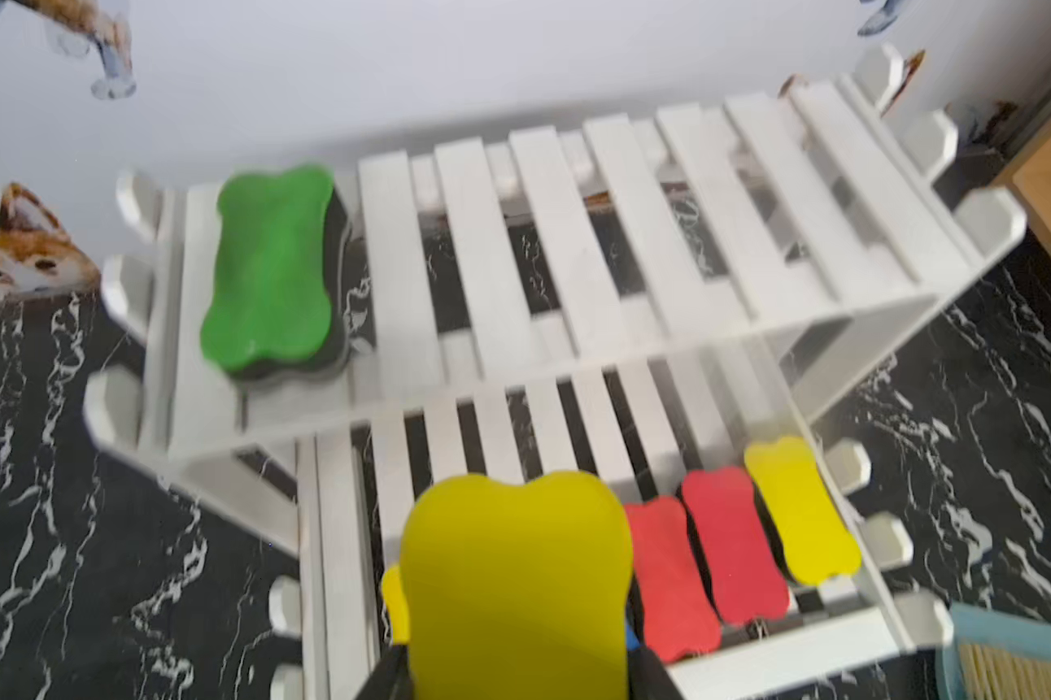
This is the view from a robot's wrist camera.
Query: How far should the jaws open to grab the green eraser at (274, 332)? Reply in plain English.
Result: The green eraser at (274, 332) measures 36 mm across.
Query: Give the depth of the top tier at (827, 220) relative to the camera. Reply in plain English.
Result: Measured from the camera, the top tier at (827, 220) is 198 mm away.
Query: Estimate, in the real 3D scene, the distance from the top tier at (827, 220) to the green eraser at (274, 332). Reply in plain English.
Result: The green eraser at (274, 332) lies at a distance from the top tier at (827, 220) of about 190 mm.
